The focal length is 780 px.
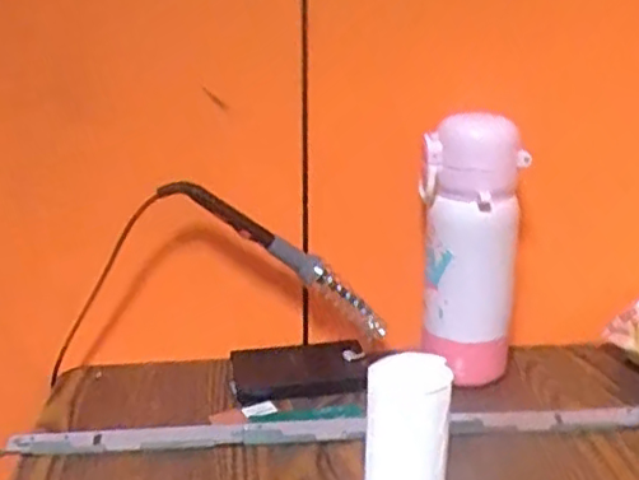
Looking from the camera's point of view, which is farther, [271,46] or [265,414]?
[265,414]

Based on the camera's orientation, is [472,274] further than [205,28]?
Yes

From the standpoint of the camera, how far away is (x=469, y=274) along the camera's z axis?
568 mm

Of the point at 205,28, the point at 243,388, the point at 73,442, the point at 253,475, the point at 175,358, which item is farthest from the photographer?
the point at 175,358

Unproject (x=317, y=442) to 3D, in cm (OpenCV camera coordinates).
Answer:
(-0.1, 14.1, 54.3)

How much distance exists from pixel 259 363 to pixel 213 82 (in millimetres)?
248

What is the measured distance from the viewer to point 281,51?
0.55m

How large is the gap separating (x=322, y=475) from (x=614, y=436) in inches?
8.06

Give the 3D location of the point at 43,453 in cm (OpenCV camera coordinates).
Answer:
(-19.7, 15.3, 55.4)

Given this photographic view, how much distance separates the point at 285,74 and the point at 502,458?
0.32 metres

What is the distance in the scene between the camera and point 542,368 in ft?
2.08

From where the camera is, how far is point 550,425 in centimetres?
55.1

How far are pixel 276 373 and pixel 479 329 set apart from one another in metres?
0.16

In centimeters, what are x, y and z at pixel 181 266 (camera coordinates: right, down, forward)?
(-11.2, 2.2, 62.9)

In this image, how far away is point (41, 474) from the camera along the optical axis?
21.14 inches

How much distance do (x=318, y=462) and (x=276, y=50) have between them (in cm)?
28.5

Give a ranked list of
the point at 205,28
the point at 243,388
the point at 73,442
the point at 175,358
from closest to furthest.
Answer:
the point at 205,28 → the point at 73,442 → the point at 243,388 → the point at 175,358

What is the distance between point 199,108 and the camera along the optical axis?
0.52 metres

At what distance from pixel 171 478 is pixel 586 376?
13.60 inches

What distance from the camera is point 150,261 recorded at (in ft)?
1.93

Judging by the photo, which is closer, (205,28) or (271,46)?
(205,28)

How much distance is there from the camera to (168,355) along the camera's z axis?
2.283 ft

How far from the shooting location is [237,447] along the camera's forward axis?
0.54 metres
